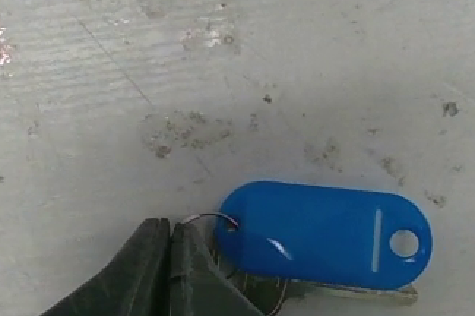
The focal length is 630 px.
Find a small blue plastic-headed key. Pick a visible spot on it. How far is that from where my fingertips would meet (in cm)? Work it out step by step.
Where the fingertips would meet: pixel (171, 233), depth ≈ 14.9 cm
Small blue plastic-headed key: pixel (323, 237), depth ≈ 14.5 cm
Ahead = object depth - fingertip depth = 14.5 - 14.9 = -0.4 cm
Right of the fingertips ≈ 3.5 cm
Down from the fingertips ≈ 0.0 cm
Distance = √(ahead² + right² + down²) = √((-0.4)² + 3.5² + 0.0²) = 3.5 cm
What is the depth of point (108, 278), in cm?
10.4
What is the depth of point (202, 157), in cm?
15.1
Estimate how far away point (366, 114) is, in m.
0.153
